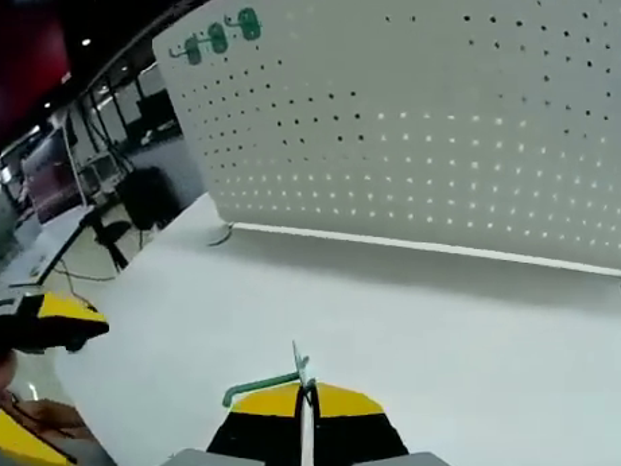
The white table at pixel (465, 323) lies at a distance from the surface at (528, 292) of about 9.8 cm.
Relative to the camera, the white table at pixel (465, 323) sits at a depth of 25.8 cm.
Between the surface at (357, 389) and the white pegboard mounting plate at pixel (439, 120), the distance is 27.8 cm.
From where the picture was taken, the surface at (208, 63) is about 32.2 cm away.
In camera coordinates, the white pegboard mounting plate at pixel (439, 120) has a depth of 25.6 cm.
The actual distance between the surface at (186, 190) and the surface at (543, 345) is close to 258.3 cm.
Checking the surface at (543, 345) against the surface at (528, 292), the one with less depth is the surface at (543, 345).
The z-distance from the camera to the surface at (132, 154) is 235.1 cm.
